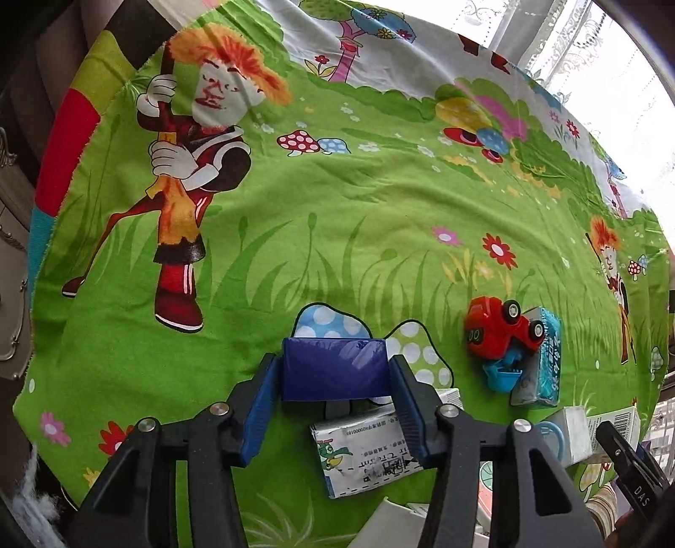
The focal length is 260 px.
How far does point 254,217 lie from the point of view of this shot?
A: 15 cm
B: 8 cm
C: 4 cm
D: 28 cm
Answer: A
Need the closer of point 156,187 and point 198,350 to the camera.
A: point 198,350
B: point 156,187
Answer: A
am i right that point 287,173 is further from camera than point 307,73
A: No
B: Yes
Answer: A
